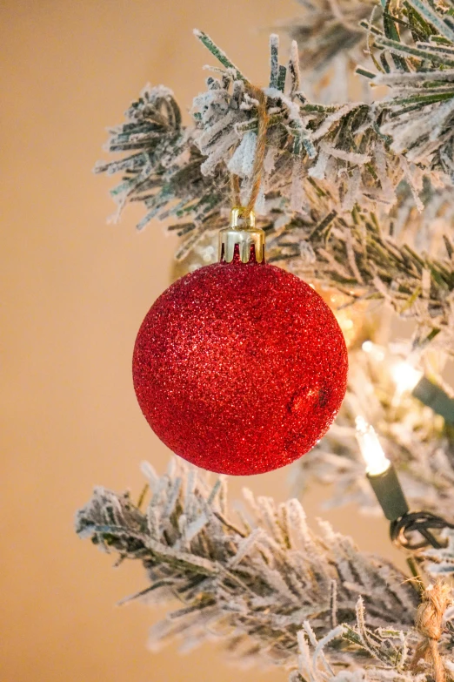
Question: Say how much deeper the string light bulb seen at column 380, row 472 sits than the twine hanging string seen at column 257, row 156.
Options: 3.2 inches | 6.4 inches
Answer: 3.2 inches

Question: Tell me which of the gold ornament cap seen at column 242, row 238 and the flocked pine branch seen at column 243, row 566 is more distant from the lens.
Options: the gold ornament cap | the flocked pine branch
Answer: the flocked pine branch

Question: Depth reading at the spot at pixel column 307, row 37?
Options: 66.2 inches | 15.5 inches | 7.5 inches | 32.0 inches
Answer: 15.5 inches

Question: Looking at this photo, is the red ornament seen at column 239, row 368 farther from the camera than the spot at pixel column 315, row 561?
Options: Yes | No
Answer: No

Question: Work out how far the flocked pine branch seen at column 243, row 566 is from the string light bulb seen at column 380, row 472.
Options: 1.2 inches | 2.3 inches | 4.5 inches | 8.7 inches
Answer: 2.3 inches

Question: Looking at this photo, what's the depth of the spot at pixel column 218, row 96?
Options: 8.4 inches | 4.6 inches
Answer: 8.4 inches

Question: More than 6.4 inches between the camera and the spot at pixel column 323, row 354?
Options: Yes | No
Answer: Yes

